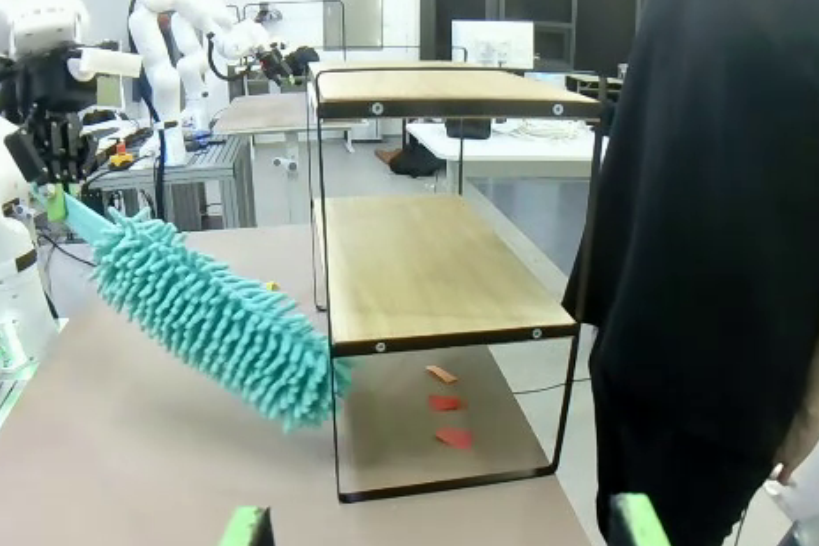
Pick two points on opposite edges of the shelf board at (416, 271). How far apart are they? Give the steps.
Real size ≈ 18.8 cm
Endpoints: (329, 277), (525, 265)
Size in pixels = √((525 - 329)² + (277 - 265)²) = 196 px
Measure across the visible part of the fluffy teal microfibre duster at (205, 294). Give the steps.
Real size ≈ 9.1 cm
Endpoints: (169, 349), (225, 265)
Size in pixels = √((225 - 169)² + (349 - 265)²) = 101 px
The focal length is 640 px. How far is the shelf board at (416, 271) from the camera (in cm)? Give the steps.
Depth = focal length × real size / size in pixels = 640 × 18.8 / 196 = 61.4 cm
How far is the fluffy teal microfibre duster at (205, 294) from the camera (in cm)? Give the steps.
Depth = focal length × real size / size in pixels = 640 × 9.1 / 101 = 57.7 cm
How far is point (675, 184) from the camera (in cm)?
58.3
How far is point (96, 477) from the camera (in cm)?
59.1
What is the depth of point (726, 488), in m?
0.642
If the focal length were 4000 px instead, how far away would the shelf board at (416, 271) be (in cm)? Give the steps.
Depth = focal length × real size / size in pixels = 4000 × 18.8 / 196 = 383.7 cm
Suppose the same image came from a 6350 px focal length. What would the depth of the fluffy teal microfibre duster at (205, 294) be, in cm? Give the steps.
Depth = focal length × real size / size in pixels = 6350 × 9.1 / 101 = 572.1 cm
